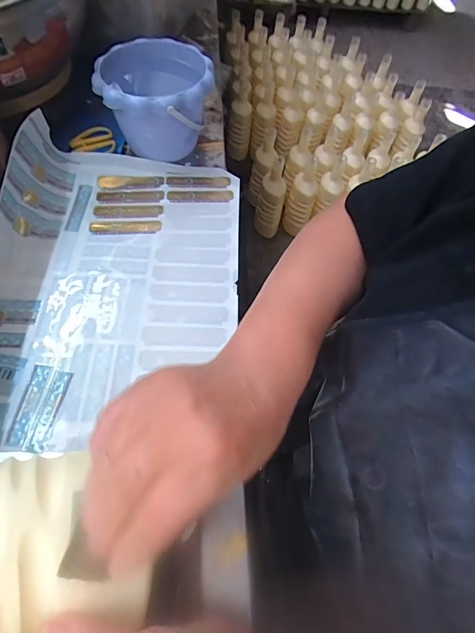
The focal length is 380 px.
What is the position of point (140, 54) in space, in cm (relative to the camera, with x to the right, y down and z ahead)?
(-14.2, -38.2, 56.0)

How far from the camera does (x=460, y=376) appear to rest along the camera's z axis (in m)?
0.205

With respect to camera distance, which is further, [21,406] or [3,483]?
[21,406]

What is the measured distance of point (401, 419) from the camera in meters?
0.225

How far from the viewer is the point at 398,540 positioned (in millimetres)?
217

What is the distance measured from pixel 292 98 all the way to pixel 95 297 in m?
1.322

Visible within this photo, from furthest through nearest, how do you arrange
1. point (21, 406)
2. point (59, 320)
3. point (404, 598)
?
point (59, 320) → point (21, 406) → point (404, 598)

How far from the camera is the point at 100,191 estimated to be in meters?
0.548

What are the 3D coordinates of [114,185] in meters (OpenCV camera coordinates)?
(-0.178, -0.189, 0.554)

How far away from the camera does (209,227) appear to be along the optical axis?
1.722ft

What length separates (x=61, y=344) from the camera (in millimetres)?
426

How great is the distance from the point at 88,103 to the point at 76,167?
6.21 inches

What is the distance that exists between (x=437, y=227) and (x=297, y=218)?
99.2cm

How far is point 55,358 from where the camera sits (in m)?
0.418

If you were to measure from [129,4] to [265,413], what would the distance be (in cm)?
69.1

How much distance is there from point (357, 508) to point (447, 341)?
0.116 metres

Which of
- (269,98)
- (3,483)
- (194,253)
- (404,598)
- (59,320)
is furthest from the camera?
(269,98)

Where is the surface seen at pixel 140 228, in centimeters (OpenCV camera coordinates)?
(-13.1, -11.9, 52.1)

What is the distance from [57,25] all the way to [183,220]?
26.7cm

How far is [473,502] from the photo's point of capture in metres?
0.193

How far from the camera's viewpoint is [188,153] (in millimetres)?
581

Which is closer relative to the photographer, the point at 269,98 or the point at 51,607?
the point at 51,607

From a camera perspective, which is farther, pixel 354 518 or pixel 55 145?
pixel 55 145
